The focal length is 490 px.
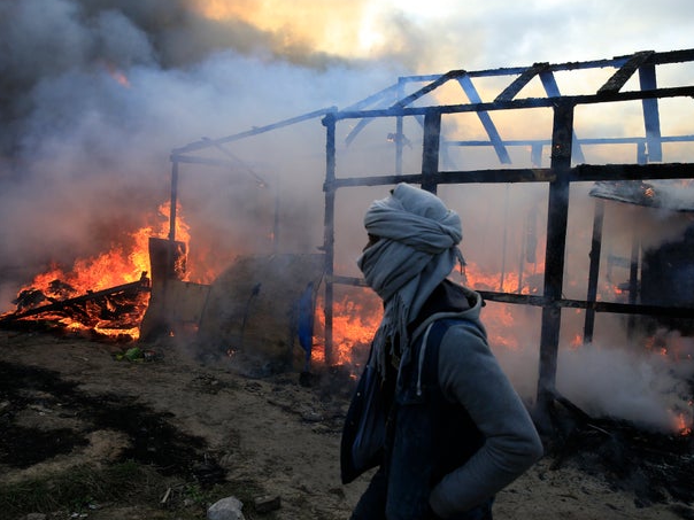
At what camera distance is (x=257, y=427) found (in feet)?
19.9

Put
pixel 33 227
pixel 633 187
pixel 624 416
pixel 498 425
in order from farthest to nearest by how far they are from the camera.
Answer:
pixel 33 227, pixel 633 187, pixel 624 416, pixel 498 425

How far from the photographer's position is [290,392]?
743cm

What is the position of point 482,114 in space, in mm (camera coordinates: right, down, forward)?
(2082, -2247, 7557)

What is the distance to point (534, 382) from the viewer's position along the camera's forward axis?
245 inches

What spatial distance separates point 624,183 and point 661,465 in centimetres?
442

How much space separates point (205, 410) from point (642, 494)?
507cm

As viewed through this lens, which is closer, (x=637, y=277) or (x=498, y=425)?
(x=498, y=425)

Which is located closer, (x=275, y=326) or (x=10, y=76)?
(x=275, y=326)

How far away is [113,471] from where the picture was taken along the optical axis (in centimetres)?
451

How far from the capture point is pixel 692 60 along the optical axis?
19.4 ft

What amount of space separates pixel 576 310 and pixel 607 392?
4570 mm

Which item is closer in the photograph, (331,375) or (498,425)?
(498,425)

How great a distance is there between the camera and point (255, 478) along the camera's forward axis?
4.78 metres

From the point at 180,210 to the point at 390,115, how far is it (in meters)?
9.19

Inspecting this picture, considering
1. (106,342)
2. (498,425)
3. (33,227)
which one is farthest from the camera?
(33,227)

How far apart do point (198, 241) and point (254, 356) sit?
20.3ft

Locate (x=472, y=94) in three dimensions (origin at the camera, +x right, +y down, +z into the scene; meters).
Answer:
(1.89, -2.49, 7.38)

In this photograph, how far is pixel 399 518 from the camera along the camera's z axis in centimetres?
171

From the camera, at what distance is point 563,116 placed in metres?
5.36

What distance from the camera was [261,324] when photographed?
28.6 ft

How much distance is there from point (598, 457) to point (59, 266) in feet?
50.2

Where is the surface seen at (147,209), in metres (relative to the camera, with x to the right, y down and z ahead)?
(-6.32, -1.60, 15.78)
